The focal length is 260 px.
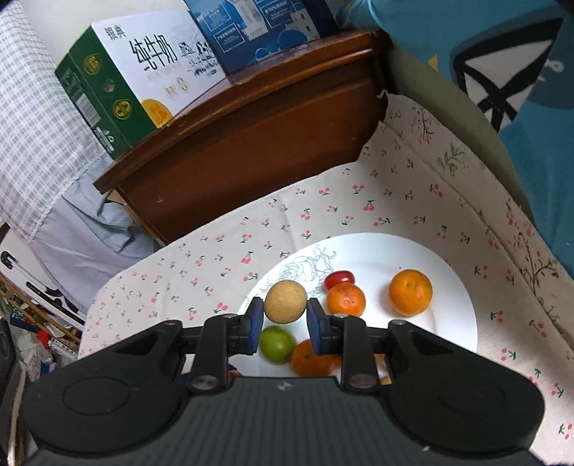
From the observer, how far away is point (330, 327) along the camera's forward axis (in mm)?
102

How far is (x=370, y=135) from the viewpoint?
12.74 inches

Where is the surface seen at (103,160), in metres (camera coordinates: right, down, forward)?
(-0.497, -0.221, 0.593)

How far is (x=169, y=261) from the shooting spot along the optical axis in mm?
379

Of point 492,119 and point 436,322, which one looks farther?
point 436,322

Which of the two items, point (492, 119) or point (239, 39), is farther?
point (239, 39)

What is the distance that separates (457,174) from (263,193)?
0.906 ft

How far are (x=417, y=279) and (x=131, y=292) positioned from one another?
0.403m

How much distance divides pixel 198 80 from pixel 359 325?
494 mm

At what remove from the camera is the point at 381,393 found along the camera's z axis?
0.053 metres

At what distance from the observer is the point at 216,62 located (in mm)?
484

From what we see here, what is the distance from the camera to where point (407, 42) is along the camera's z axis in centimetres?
17.2

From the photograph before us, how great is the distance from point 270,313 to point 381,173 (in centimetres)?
23.7

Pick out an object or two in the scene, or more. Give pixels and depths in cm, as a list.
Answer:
- green carton [118, 79]: 25.0 cm
- round tan fruit [286, 302]: 14.3 cm
- blue box [258, 25]: 38.4 cm

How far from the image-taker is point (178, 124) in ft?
0.984

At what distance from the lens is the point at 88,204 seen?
0.517m

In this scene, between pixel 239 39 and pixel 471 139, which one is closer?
pixel 471 139

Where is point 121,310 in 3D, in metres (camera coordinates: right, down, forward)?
(-0.258, 0.112, 0.360)
